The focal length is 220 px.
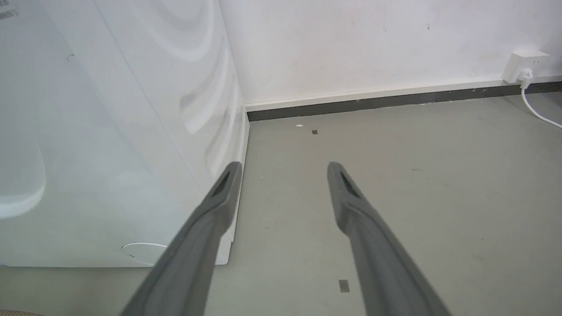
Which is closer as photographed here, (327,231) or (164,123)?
(164,123)

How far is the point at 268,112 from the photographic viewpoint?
30.45 inches

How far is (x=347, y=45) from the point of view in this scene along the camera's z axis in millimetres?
622

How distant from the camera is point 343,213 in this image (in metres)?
0.089

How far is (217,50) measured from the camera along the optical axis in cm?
48.6

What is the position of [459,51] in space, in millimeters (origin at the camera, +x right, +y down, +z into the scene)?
(551, -320, 635)

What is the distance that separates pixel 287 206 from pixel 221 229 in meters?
0.460

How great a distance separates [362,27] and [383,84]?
201mm

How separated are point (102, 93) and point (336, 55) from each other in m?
0.619

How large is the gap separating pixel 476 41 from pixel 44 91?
37.14 inches

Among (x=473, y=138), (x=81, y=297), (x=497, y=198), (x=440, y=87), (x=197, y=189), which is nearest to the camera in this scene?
(x=197, y=189)

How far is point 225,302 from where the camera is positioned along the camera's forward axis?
39.7 centimetres

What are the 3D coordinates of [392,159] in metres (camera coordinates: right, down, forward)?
(0.314, 0.010, 0.594)

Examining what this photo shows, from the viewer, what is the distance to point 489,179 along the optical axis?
51.2 centimetres

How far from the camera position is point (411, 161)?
0.583 metres

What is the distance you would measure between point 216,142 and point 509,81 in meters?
0.943

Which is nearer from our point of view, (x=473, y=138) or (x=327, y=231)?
(x=327, y=231)

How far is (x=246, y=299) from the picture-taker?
396 mm

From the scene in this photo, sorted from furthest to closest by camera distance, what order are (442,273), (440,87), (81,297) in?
(440,87), (81,297), (442,273)

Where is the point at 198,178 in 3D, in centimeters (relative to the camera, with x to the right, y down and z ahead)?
(-12.1, 3.3, 32.4)

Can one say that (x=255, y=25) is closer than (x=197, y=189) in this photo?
No

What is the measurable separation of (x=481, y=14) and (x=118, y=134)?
0.883m

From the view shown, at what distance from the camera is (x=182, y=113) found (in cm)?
29.5
